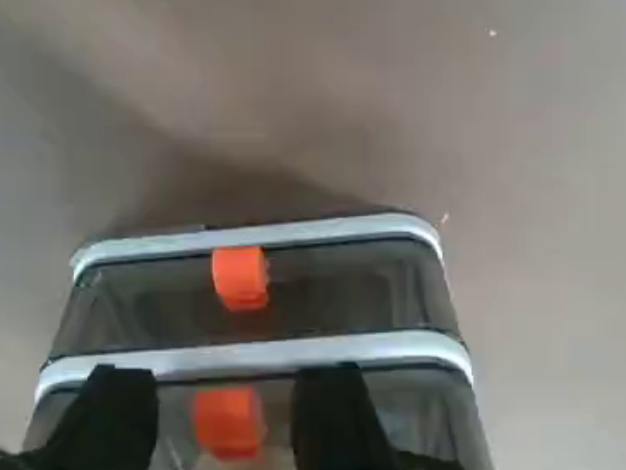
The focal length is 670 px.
Q: Say the depth of the orange drawer knob located at (227,421).
A: 6.5 inches.
Q: in the picture how much farther away pixel (256,228) is than pixel (342,335)
A: 1.3 inches.
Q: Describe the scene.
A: A small unit with two dark, see-through drawers and pale rims sits on a plain greyish-brown surface. Each drawer has an orange knob on its front. Two dark gripper fingers reach in from the bottom edge, on either side of the lower knob.
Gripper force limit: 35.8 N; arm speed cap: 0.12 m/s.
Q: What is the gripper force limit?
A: The gripper force limit is 35.8 N.
Q: Determine the distance from pixel (342,335) to pixel (256,228).
A: 2.1 inches.
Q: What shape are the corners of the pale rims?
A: Rounded
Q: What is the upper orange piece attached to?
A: It is on the front of the upper dark, see-through drawer, just below a pale rim.
Q: Find the distance between the orange drawer knob located at (227,421) and pixel (43,38).
A: 4.5 inches.
